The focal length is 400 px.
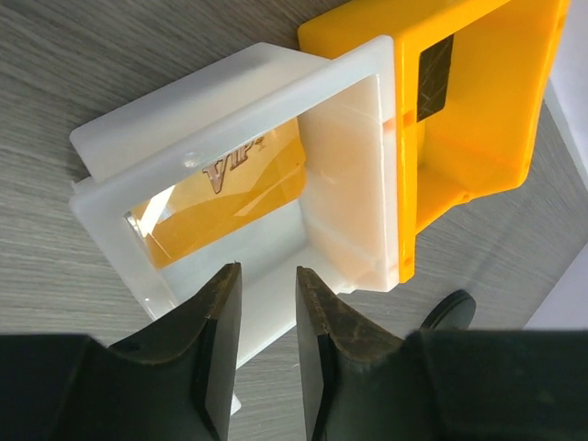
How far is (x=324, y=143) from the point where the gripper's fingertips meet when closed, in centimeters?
7.9

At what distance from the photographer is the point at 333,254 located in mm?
262

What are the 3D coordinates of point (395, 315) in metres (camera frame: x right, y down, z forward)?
(0.112, 0.105, 0.444)

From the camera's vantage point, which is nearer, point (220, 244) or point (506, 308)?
point (220, 244)

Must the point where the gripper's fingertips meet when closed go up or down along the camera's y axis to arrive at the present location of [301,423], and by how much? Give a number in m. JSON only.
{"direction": "down", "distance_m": 0.204}

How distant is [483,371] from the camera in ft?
0.108

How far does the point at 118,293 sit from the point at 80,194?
5.04 inches

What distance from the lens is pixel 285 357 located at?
1.155 feet

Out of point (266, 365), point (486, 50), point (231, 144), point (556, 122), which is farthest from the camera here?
point (556, 122)

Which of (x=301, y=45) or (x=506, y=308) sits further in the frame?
(x=506, y=308)

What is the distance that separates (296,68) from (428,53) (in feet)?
0.382

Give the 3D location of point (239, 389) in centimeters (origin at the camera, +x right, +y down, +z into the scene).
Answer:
(-4.6, 14.2, 33.2)

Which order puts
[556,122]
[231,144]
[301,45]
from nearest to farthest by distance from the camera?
[231,144] < [301,45] < [556,122]

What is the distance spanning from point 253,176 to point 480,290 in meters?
0.488

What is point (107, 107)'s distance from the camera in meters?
0.169

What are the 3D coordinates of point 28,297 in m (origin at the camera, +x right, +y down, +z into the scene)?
(-0.130, 0.038, 0.186)

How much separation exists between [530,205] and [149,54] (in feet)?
1.714

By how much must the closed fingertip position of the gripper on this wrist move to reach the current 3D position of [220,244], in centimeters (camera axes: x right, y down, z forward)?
(-3.4, -0.4, 9.4)

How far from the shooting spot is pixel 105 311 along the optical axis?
0.217 m

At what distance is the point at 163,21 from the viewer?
0.544 ft

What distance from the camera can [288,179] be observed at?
0.209 m

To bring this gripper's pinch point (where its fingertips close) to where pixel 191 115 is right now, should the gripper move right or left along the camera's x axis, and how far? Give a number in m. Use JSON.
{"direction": "left", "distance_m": 0.028}

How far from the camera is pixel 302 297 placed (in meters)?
0.112

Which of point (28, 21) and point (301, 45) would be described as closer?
point (28, 21)

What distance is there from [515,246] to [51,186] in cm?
58.4

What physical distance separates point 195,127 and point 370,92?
0.221 feet

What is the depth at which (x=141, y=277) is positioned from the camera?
12.6 cm
